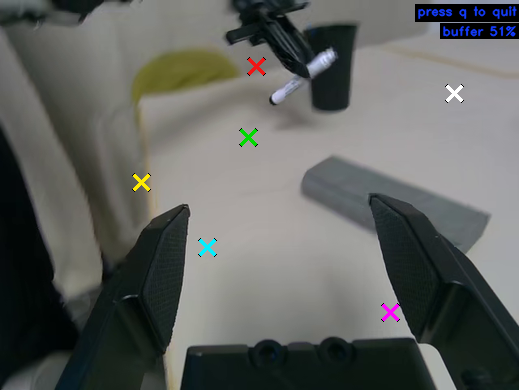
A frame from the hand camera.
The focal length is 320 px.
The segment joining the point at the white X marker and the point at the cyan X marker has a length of 0.466m.
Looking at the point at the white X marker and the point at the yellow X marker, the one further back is the point at the yellow X marker.
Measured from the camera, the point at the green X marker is 0.484m away.
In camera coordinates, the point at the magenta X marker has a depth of 0.225m.
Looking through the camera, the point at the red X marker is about 1.118m away.
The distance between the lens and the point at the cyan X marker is 0.308m.
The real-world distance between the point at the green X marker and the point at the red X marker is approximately 0.733m.
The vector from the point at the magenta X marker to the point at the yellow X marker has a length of 1.088m.
